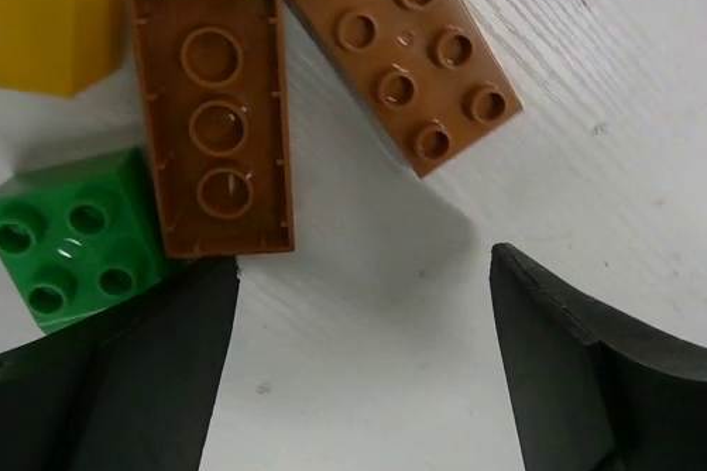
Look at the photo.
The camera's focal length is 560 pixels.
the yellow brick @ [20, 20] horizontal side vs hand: left
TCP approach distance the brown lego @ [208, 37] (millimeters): 20
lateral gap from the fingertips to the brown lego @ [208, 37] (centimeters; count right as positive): -3.2
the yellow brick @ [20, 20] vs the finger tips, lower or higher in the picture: higher
